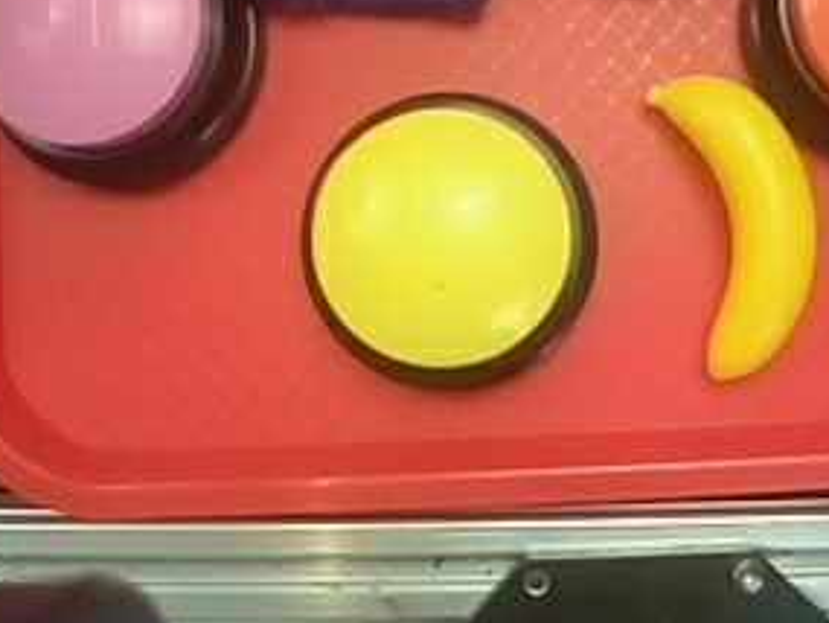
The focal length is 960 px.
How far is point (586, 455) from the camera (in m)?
0.285
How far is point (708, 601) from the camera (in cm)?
26.6
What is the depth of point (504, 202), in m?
0.259
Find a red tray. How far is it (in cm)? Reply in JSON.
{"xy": [554, 438], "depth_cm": 28.9}
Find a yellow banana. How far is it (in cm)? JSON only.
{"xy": [754, 225], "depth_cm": 27.6}
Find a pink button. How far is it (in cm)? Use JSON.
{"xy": [100, 30], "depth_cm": 26.0}
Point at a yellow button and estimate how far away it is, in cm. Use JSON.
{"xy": [449, 237], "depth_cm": 25.7}
